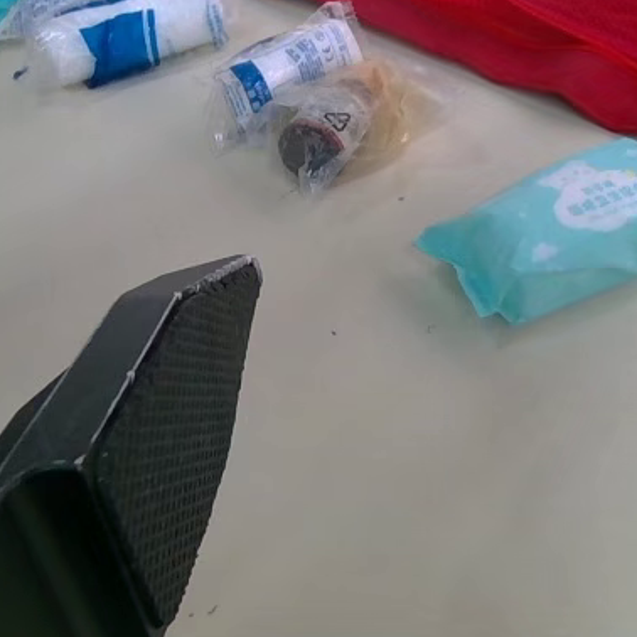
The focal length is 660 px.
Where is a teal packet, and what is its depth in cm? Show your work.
Position in the image: (610, 214)
Edges: (548, 168), (598, 291)
Apparent size = √((598 − 548)² + (291 − 168)²) = 133 px
Physical size ≈ 4.8 cm
Depth = focal length × physical size ÷ apparent size = 660 × 4.8 ÷ 133 = 23.8 cm
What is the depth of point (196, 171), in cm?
26.5
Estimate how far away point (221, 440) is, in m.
0.083
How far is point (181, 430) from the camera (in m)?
0.071
